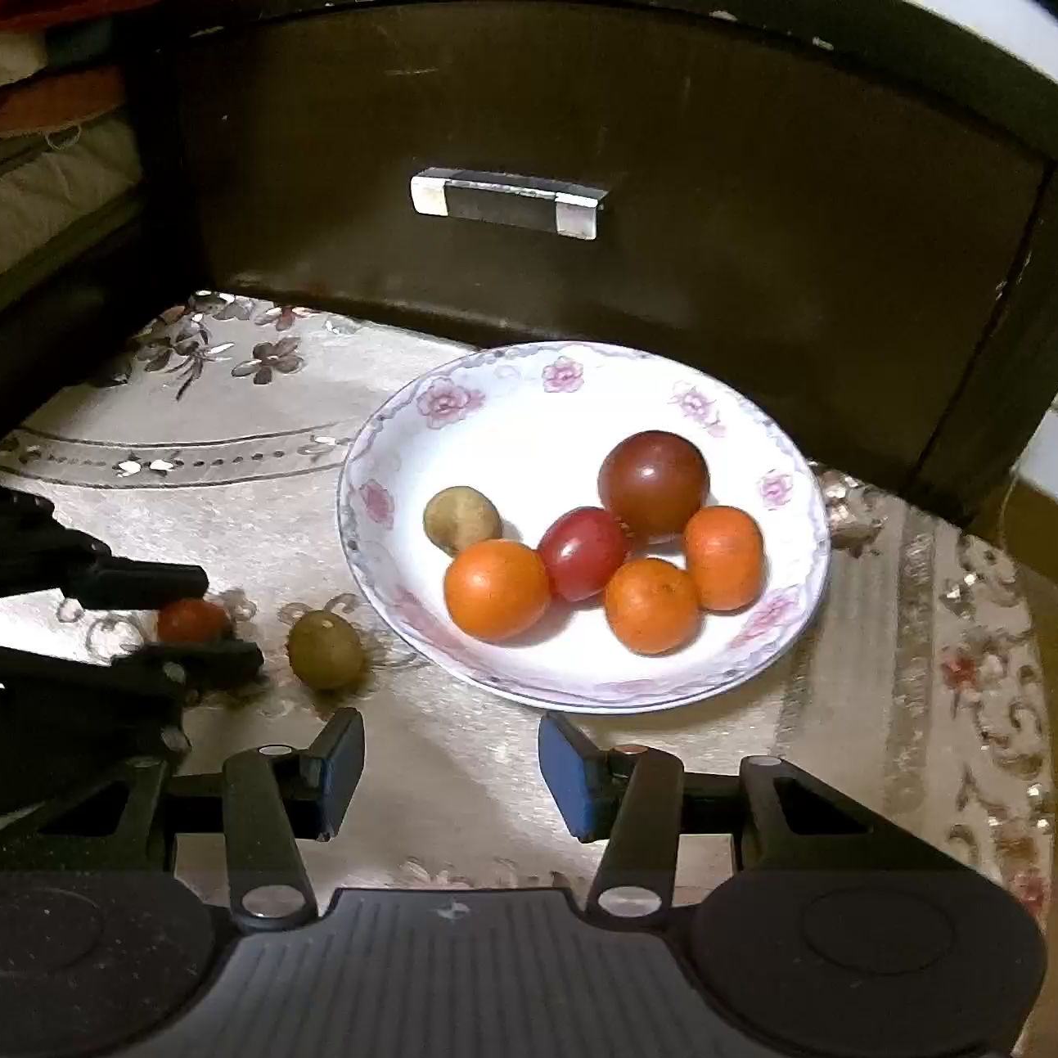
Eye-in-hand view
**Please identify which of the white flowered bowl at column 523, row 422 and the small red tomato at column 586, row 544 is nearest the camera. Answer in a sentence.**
Of the small red tomato at column 586, row 544 and the white flowered bowl at column 523, row 422, the one nearer the lens is the small red tomato.

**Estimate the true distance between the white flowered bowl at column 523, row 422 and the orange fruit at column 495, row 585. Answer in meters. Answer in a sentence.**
The distance from the white flowered bowl at column 523, row 422 to the orange fruit at column 495, row 585 is 0.106 m.

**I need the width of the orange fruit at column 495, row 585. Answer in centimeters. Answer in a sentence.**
The width across the orange fruit at column 495, row 585 works out to 3.2 cm.

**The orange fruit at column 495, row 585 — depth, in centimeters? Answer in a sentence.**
The orange fruit at column 495, row 585 appears at a camera distance of 18.3 cm.

